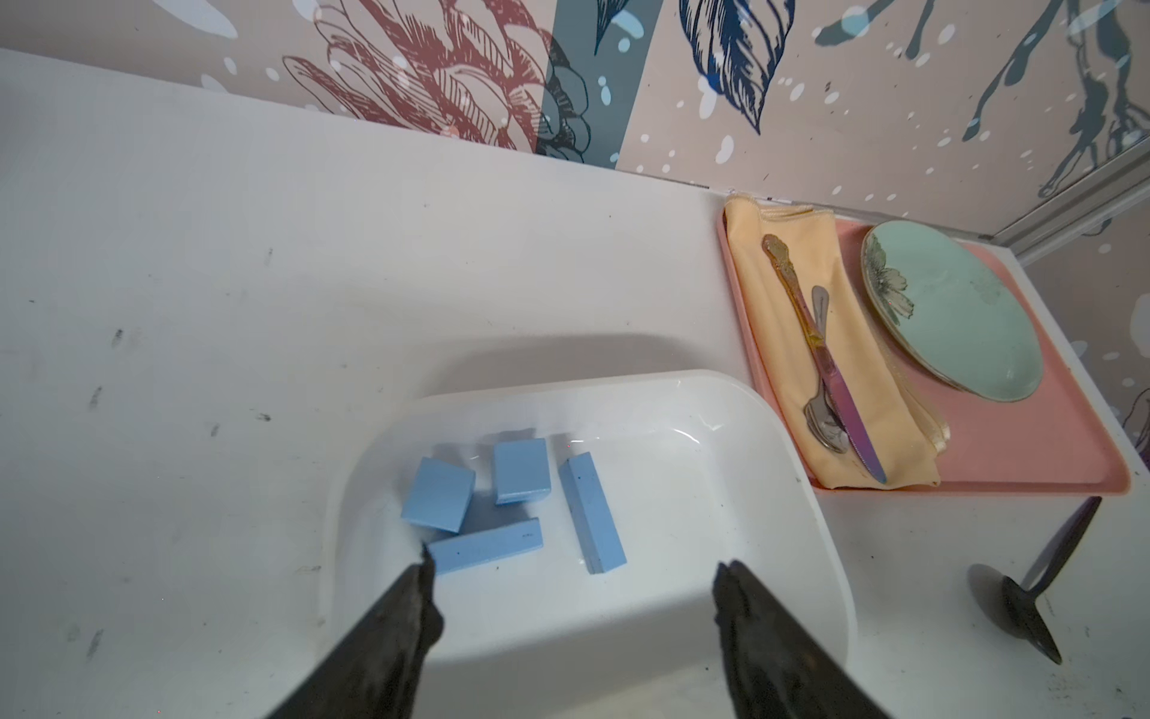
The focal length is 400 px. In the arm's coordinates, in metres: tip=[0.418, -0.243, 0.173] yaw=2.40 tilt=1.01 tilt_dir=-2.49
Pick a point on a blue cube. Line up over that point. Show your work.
Blue cube: at (437, 503)
Where the gripper would land: (498, 590)
Gap right in the image ~ -0.039 m
Gap up in the image ~ 0.037 m
Image right, in the arm's axes = (cos(yaw), sin(yaw)) = (cos(2.40), sin(2.40)) = (-0.737, 0.675)
Image up, in the arm's axes = (-sin(yaw), cos(yaw)) = (-0.675, -0.737)
Move = gap right * image right + gap up * image up = -0.039 * (-0.737, 0.675) + 0.037 * (-0.675, -0.737) = (0.004, -0.054) m
New position = tip + move = (0.418, -0.243) + (0.004, -0.054) = (0.422, -0.297) m
Distance to move = sqrt(0.004**2 + (-0.054)**2) = 0.054 m
Lined up before the move (within 0.02 m)? 0.054 >= 0.02, so no
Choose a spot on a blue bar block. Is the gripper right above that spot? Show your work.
Blue bar block: at (596, 532)
Where the gripper would land: (498, 590)
Gap right in the image ~ 0.048 m
Gap up in the image ~ 0.026 m
Image right, in the arm's axes = (cos(yaw), sin(yaw)) = (cos(2.40), sin(2.40)) = (-0.737, 0.675)
Image up, in the arm's axes = (-sin(yaw), cos(yaw)) = (-0.675, -0.737)
Move = gap right * image right + gap up * image up = 0.048 * (-0.737, 0.675) + 0.026 * (-0.675, -0.737) = (-0.053, 0.013) m
New position = tip + move = (0.418, -0.243) + (-0.053, 0.013) = (0.365, -0.230) m
Distance to move = sqrt((-0.053)**2 + 0.013**2) = 0.055 m
Lined up (within 0.02 m)? 0.055 >= 0.02, so no
